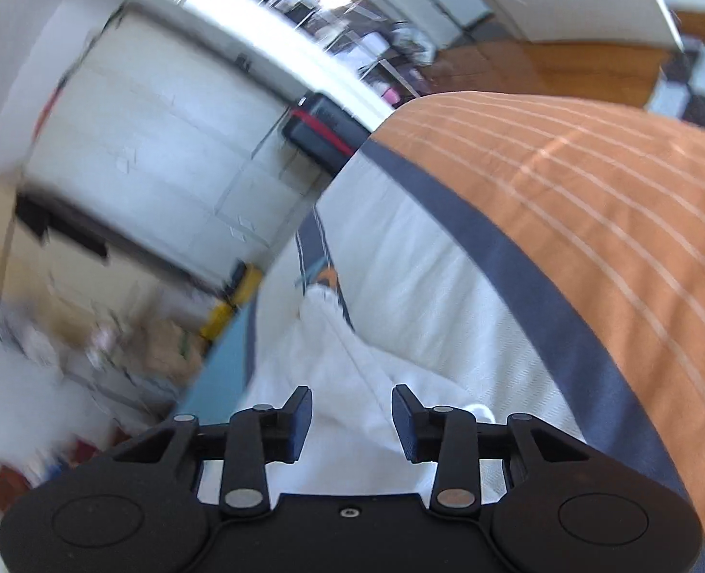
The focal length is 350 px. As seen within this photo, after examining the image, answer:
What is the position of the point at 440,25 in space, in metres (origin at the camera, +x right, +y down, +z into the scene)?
(0.630, -1.900, 2.026)

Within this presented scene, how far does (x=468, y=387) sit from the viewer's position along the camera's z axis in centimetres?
20.0

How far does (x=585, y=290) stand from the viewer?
0.169 metres

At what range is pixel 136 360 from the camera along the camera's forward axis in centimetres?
190.5

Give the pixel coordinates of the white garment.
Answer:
[349,365]

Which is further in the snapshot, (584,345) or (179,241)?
(179,241)

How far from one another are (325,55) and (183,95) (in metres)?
0.895

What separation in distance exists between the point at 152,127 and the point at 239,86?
20.28 inches

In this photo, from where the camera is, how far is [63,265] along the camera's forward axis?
1.645m

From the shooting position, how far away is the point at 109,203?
1.571 meters

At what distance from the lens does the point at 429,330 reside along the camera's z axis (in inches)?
9.98

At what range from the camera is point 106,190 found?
1.538 m

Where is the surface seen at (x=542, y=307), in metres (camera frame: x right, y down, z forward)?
(0.111, 0.010, 0.188)

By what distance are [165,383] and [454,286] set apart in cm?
191.1

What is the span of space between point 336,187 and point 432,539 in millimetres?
585

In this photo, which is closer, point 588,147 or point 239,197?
point 588,147

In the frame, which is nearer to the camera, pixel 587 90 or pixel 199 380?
pixel 199 380

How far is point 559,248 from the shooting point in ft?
0.647
